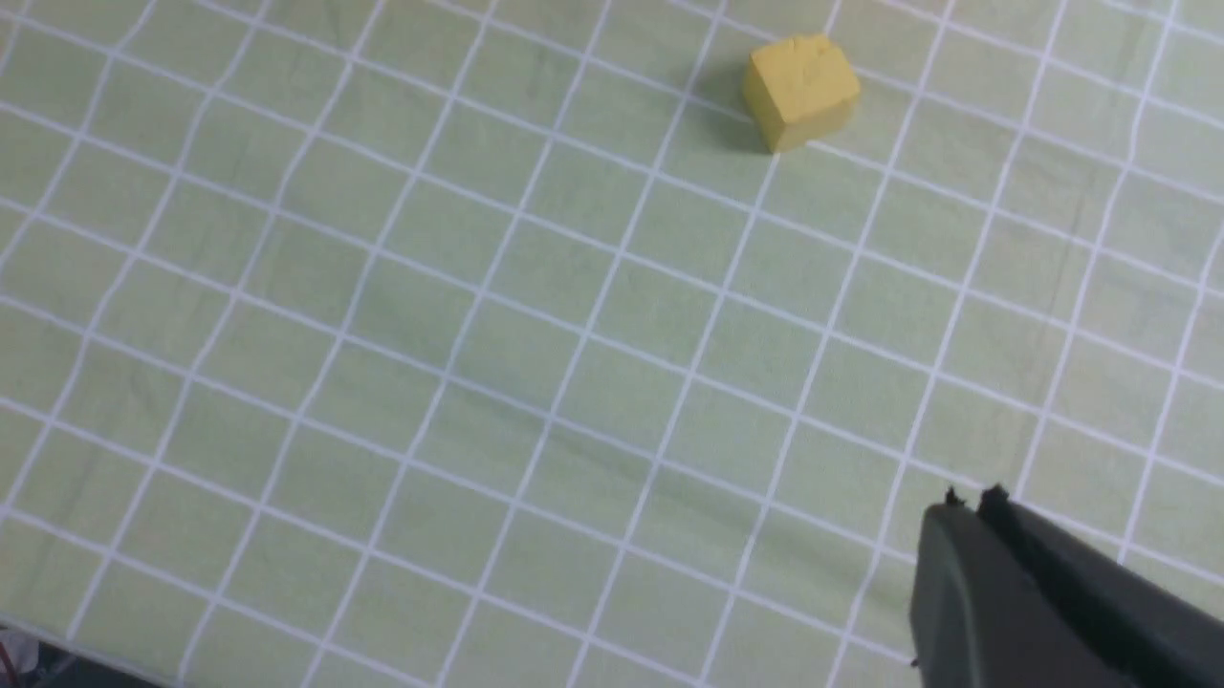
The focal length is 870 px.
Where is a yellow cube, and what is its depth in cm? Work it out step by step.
Pixel: (800, 91)
Edges: (749, 109), (851, 67)
Size in pixels = √((851 - 749)² + (109 - 67)²) = 110 px
Physical size ≈ 4.6 cm
Distance = focal length · physical size / size in pixels = 870 · 4.6 / 110 = 36.4 cm
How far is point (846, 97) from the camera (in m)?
0.36
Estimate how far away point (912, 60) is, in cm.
39.7
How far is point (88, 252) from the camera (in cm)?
37.3
